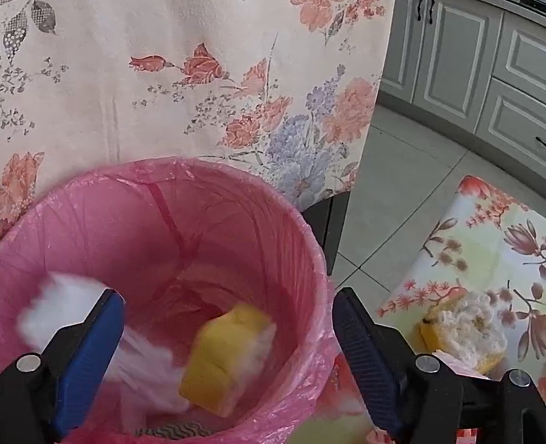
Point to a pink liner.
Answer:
(282,218)

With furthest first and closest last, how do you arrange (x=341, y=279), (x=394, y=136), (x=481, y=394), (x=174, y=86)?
(x=394, y=136)
(x=341, y=279)
(x=174, y=86)
(x=481, y=394)

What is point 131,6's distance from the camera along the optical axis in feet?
0.760

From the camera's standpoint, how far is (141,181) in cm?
27.0

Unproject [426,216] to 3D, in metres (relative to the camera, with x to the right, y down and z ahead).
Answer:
(0.589, -0.016, 1.217)

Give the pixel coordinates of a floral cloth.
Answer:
(532, 264)

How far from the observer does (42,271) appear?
0.239 meters

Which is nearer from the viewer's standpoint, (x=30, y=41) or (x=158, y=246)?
(x=30, y=41)

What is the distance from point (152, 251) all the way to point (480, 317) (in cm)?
30.2

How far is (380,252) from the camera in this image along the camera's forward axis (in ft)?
3.602

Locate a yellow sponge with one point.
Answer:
(221, 359)

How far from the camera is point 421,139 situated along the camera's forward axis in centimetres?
158.4

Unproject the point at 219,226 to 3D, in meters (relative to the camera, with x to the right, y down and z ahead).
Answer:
(-0.047, 0.004, 0.299)

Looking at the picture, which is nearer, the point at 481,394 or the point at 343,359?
the point at 481,394

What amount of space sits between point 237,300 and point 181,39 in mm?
265

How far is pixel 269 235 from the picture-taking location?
0.263 metres

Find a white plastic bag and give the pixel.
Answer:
[60, 309]

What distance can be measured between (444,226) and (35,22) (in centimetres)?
41.4

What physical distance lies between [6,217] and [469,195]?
0.468 m

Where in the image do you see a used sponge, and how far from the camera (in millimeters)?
(465,331), 214 millimeters

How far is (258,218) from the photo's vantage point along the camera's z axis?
0.264 metres

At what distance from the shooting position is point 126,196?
0.915 ft
